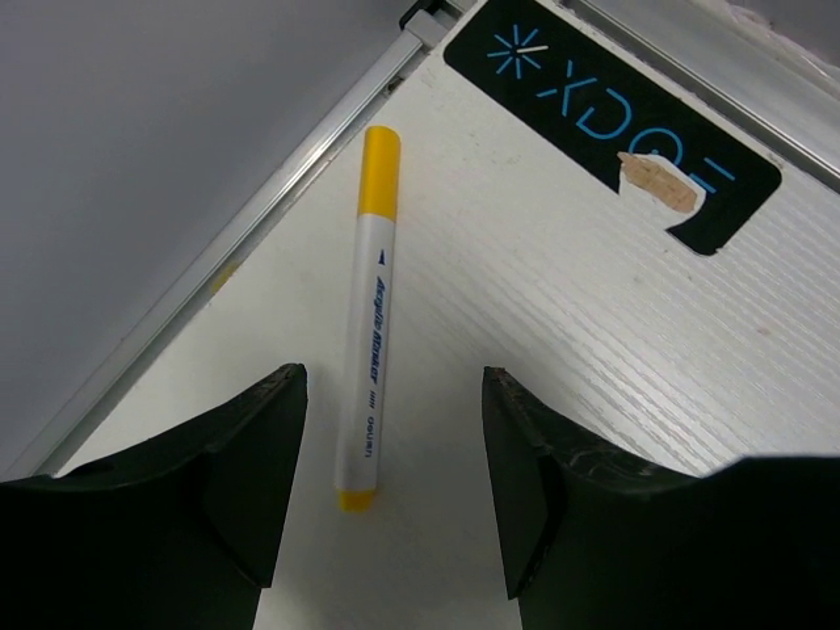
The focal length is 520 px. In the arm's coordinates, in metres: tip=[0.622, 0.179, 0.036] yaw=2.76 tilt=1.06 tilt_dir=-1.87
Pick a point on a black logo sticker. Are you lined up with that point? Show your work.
Black logo sticker: pixel (593, 105)
Spot straight below the gripper: (402, 380)
Error right in the picture ≈ 0.064 m
Error up in the picture ≈ 0.088 m
Picture right, in the arm's axes = (cos(yaw), sin(yaw)) = (cos(2.76), sin(2.76)) = (-0.928, 0.372)
Picture up, in the arm's axes = (-sin(yaw), cos(yaw)) = (-0.372, -0.928)
Move = error right × picture right + error up × picture up = 0.064 × (-0.928, 0.372) + 0.088 × (-0.372, -0.928) = (-0.092, -0.058) m
Goal = tip + move = (0.622, 0.179) + (-0.092, -0.058) = (0.530, 0.121) m
Distance to move = √((-0.092)² + (-0.058)²) = 0.109 m
Lined up (within 0.02 m)? 0.109 ≥ 0.02, so no
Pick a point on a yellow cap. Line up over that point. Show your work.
Yellow cap: pixel (381, 158)
Spot straight below the gripper: (402, 380)
Error right in the picture ≈ -0.006 m
Error up in the picture ≈ 0.073 m
Picture right, in the arm's axes = (cos(yaw), sin(yaw)) = (cos(2.76), sin(2.76)) = (-0.928, 0.372)
Picture up, in the arm's axes = (-sin(yaw), cos(yaw)) = (-0.372, -0.928)
Move = error right × picture right + error up × picture up = -0.006 × (-0.928, 0.372) + 0.073 × (-0.372, -0.928) = (-0.022, -0.070) m
Goal = tip + move = (0.622, 0.179) + (-0.022, -0.070) = (0.600, 0.109) m
Distance to move = √((-0.022)² + (-0.070)²) = 0.073 m
Lined up already (within 0.02 m)? 0.073 ≥ 0.02, so no
